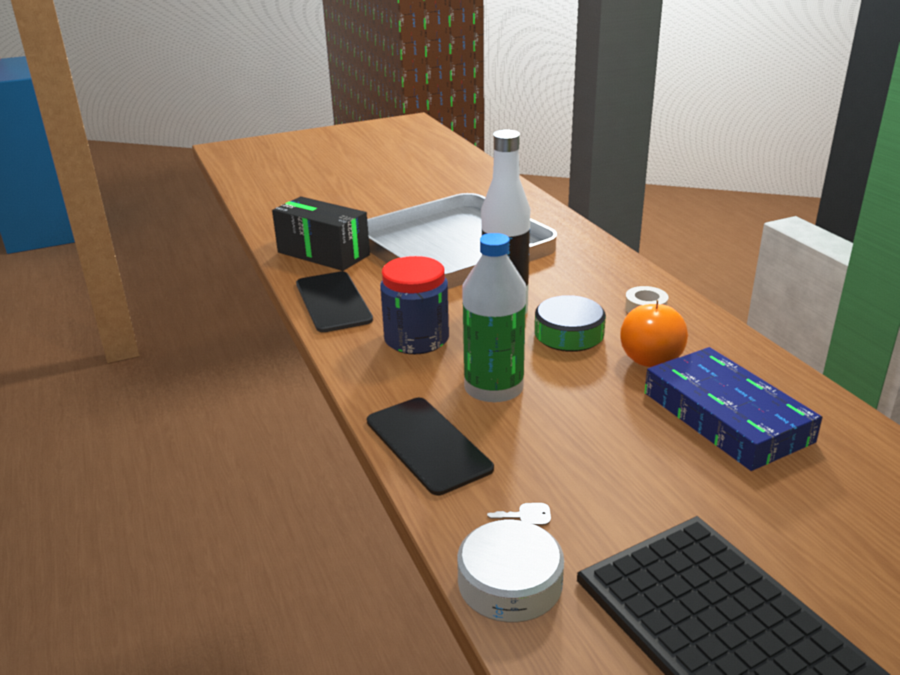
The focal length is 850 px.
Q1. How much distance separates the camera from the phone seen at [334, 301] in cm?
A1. About 111.9 centimeters

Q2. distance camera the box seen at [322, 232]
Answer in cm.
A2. About 120.5 centimeters

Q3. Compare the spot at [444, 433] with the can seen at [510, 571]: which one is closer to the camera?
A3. The can seen at [510, 571]

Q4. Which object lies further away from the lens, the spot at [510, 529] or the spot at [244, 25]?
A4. The spot at [244, 25]

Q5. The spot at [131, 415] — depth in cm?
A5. About 236.2 centimeters

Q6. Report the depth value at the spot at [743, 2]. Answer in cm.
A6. About 335.7 centimeters

